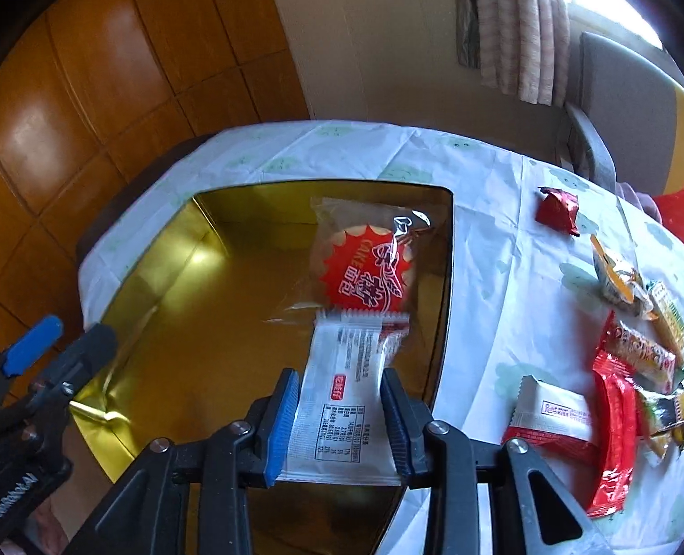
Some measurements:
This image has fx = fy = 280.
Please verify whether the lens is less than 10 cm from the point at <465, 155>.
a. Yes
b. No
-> b
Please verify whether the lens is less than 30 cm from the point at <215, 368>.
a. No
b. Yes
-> b
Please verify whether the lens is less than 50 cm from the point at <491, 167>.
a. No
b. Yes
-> b
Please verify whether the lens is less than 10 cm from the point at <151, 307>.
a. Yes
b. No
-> b
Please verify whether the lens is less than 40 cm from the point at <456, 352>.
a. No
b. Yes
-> b
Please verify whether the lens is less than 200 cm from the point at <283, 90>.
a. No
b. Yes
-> b
